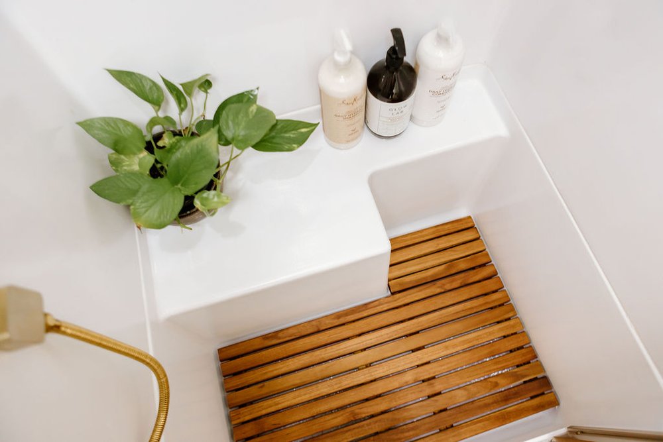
Estimate the real-world distance between the wooden slat near (373, 372) and the white corner shelf near (305, 216). Round it. Say it as you would aloud. Thirty-seven centimetres
Find the distance between the wooden slat near (373, 372) and the camera. Round it. Say it as you would aloud. One hundred four centimetres
What's the camera depth reading for the white corner shelf? Round it. Say it as you would aloud. Eighty-seven centimetres
What's the distance from my viewpoint to the dark plant pot? Round it. Say it as you would aloud. Seventy-seven centimetres
Which of these is closer to the viewer: the spot at pixel (74, 356) or the bottle cap near (396, 50)? The spot at pixel (74, 356)
The dark plant pot near (188, 203) and the cream pump bottle near (343, 95): distance? Round it. Say it as you would aloud. Twenty-seven centimetres
How far into the scene is the spot at pixel (419, 5), counting from the camera? Round it. Say it as you would aloud. Seventy-five centimetres
